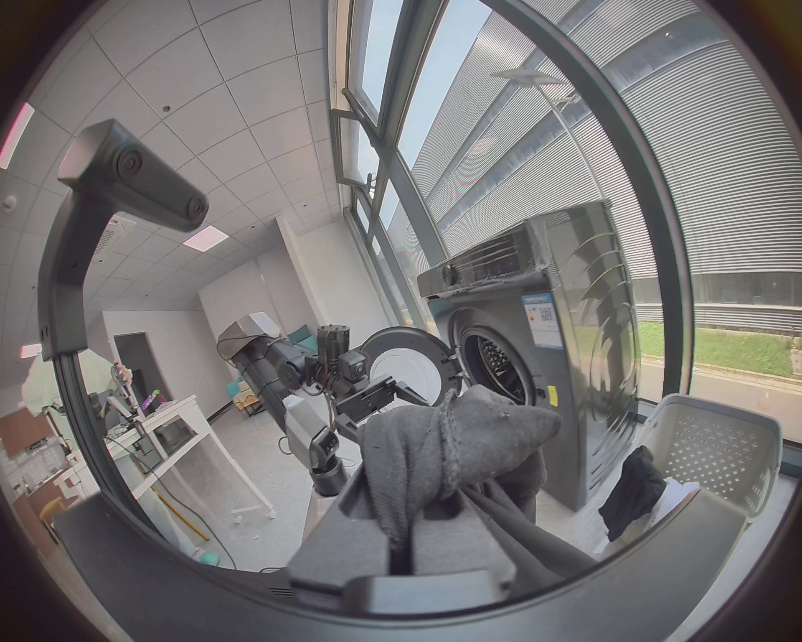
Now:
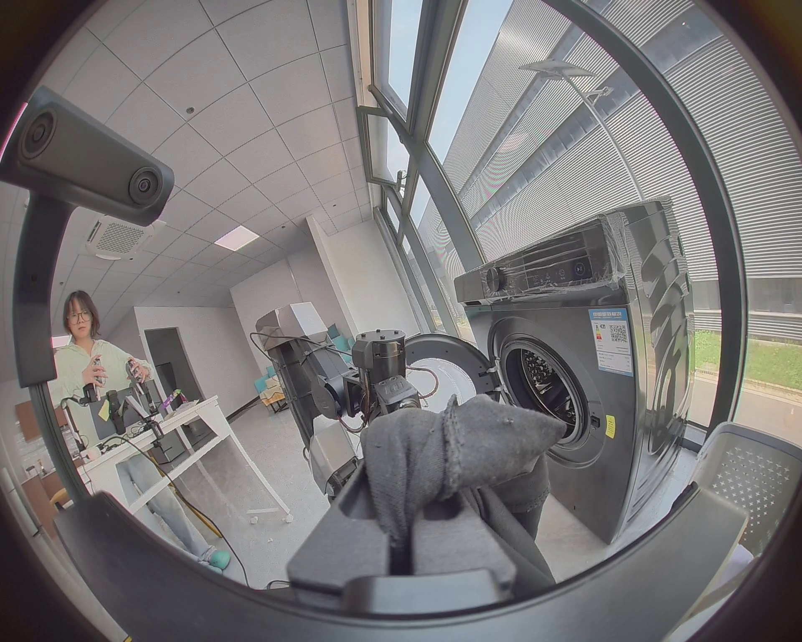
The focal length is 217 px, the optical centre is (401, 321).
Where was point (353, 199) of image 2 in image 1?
[323, 199]
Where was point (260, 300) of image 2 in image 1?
[230, 302]
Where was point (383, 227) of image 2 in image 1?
[353, 227]
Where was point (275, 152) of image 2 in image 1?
[248, 152]
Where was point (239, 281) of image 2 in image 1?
[208, 282]
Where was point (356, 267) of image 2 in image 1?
[327, 267]
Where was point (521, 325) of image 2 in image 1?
[474, 314]
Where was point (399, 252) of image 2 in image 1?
[369, 252]
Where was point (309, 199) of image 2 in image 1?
[279, 199]
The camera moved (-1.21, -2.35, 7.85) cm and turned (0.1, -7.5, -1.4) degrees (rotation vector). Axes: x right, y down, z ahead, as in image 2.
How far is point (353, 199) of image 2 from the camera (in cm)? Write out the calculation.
Same point in image 1: (323, 199)
Lens distortion: too large to triangulate
Depth by eye: about 360.7 cm
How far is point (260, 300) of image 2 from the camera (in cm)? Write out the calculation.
Same point in image 1: (230, 302)
Lens distortion: too large to triangulate
Depth by eye: about 471.9 cm
